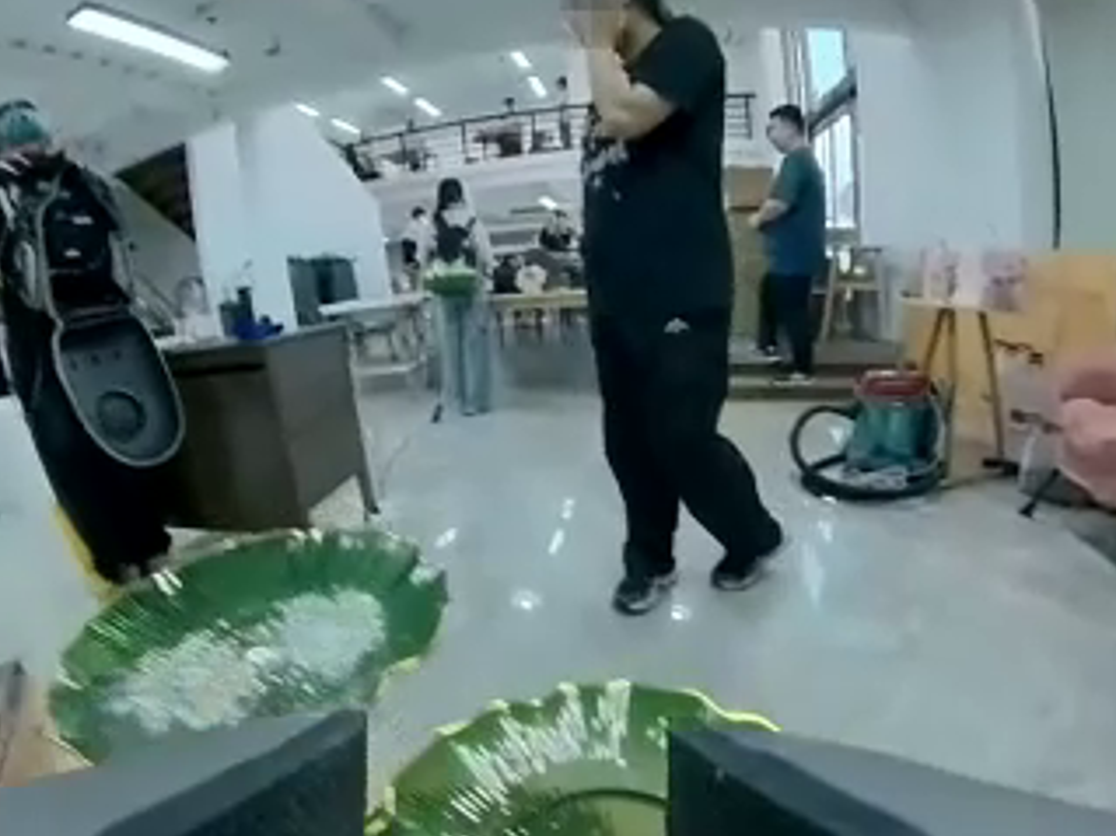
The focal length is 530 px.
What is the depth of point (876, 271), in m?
3.658
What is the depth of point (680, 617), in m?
1.313
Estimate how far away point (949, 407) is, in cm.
178.0
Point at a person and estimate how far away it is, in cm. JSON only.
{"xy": [659, 260], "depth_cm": 103.5}
